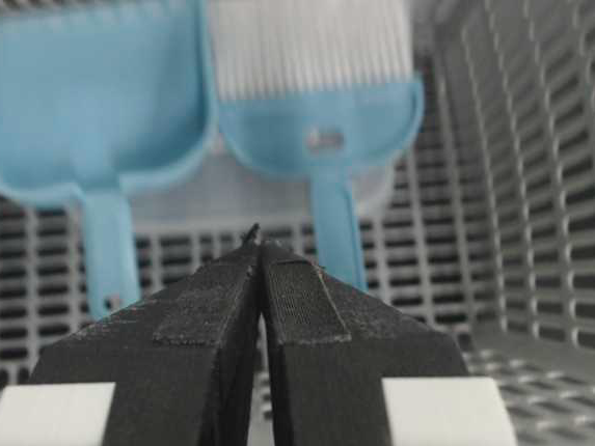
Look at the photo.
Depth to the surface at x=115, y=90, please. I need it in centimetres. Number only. 43.0
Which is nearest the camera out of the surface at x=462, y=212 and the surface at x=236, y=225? surface at x=236, y=225
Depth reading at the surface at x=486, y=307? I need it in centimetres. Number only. 46.7
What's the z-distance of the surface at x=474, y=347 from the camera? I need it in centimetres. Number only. 46.4
